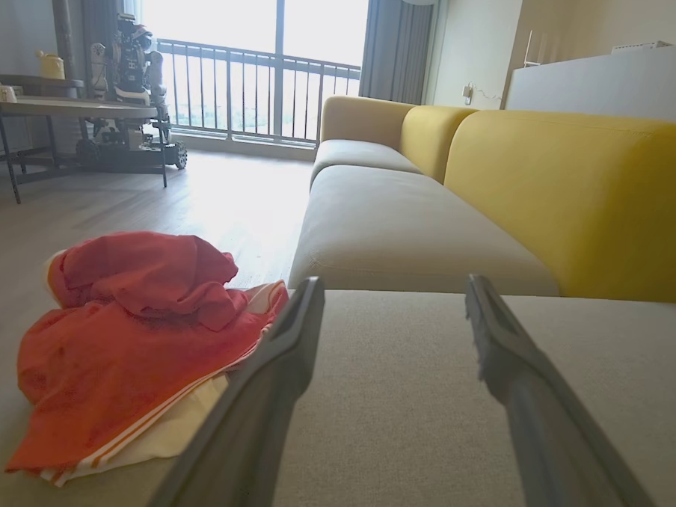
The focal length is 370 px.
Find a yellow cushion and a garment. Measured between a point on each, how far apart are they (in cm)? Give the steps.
Yellow cushion: at (613, 190), depth ≈ 71.0 cm
Garment: at (148, 330), depth ≈ 29.4 cm
Gap across the image ≈ 65.3 cm
Depth gap = 71.0 - 29.4 = 41.6 cm
Distance = √(gap across the image² + depth gap²) = √(65.3² + 41.6²) = 77.4 cm
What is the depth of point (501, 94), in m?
1.824
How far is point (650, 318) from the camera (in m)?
0.543
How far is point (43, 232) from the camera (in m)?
1.415
